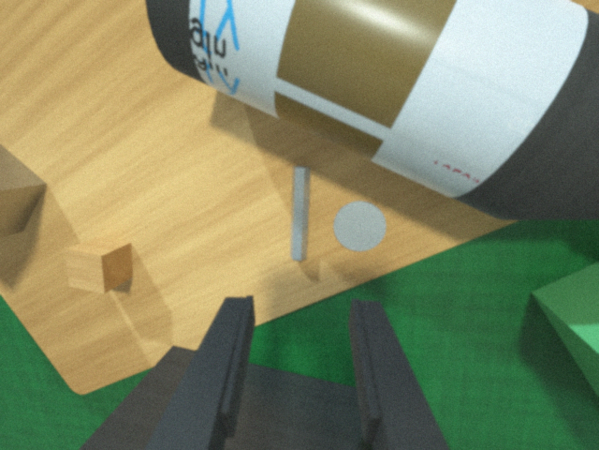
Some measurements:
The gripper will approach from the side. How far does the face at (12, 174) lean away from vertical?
about 0°
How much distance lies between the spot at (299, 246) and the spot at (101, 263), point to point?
about 10.6 cm
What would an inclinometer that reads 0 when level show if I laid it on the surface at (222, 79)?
about 59°
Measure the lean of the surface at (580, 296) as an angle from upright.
about 0°
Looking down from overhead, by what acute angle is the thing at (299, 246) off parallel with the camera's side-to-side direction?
about 88°
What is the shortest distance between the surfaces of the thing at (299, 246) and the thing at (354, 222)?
about 1.3 cm
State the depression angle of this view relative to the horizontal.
about 71°
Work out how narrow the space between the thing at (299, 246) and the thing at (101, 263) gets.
about 9.8 cm
